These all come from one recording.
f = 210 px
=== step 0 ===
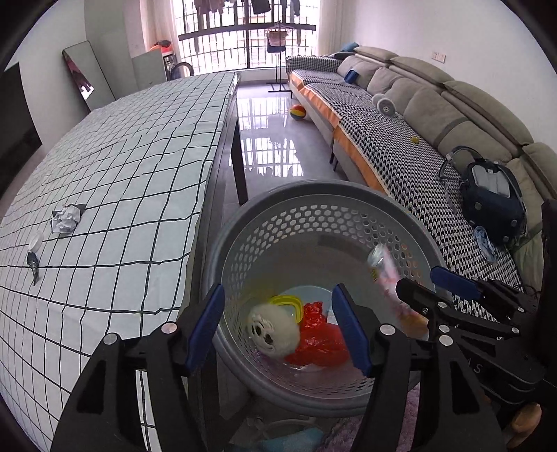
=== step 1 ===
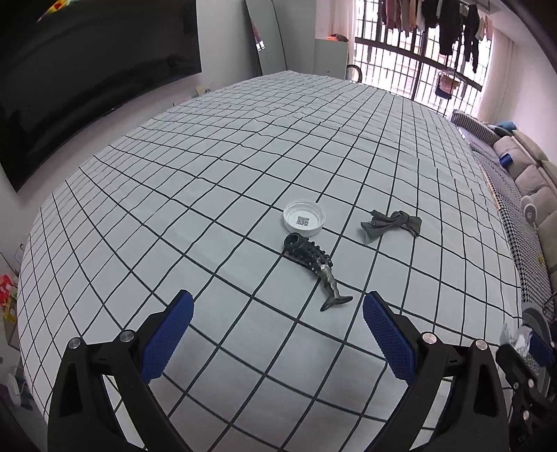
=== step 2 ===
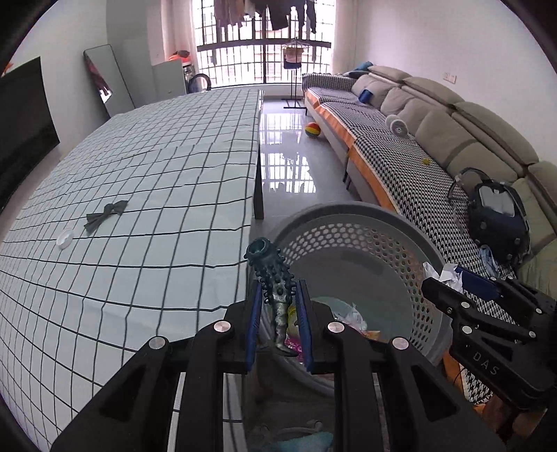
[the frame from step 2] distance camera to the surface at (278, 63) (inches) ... 113.9
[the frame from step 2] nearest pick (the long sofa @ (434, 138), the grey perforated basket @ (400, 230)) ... grey perforated basket
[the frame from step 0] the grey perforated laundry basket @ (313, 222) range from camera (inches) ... 12.4
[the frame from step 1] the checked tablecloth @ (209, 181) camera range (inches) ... 10.0
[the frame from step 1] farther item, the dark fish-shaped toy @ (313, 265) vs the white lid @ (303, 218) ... white lid
